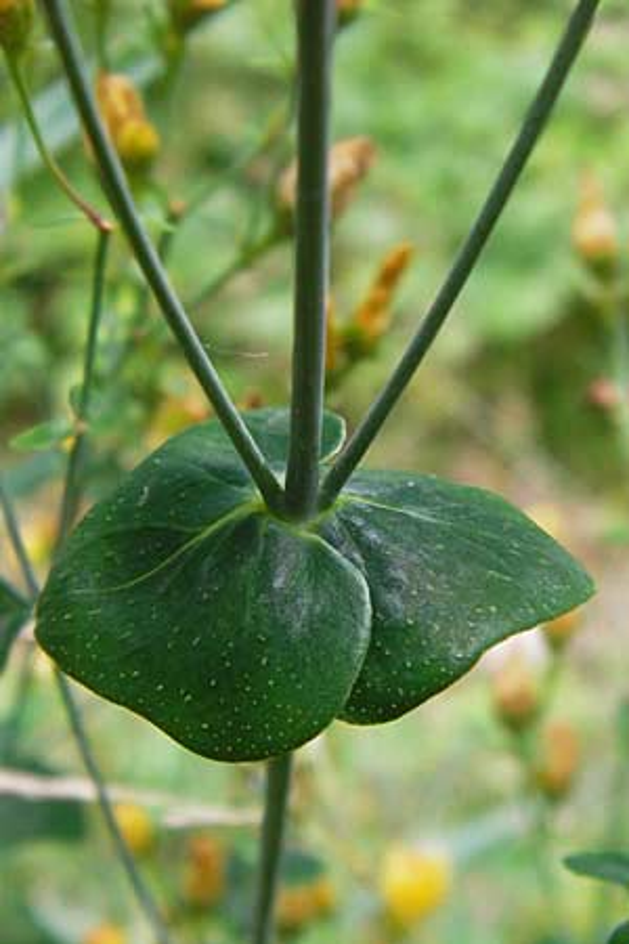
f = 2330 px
Q: Need depth of the yellow flower bud @ <382, 296> from the camera. In meters, please. Number only.
A: 0.143
Q: Of the two, the spot at <319, 634> and the yellow flower @ <126, 120>, which is closest to the camera?
A: spot at <319, 634>
Q: What is the distance between the camera and the pair of opposite leaf? In meters, please. Number only.
A: 0.113
Q: Let me know the depth of the spot at <340, 506>. In meters, please. Number only.
A: 0.117
Q: distance camera the spot at <126, 559>
In meters, please. Number only.
A: 0.115
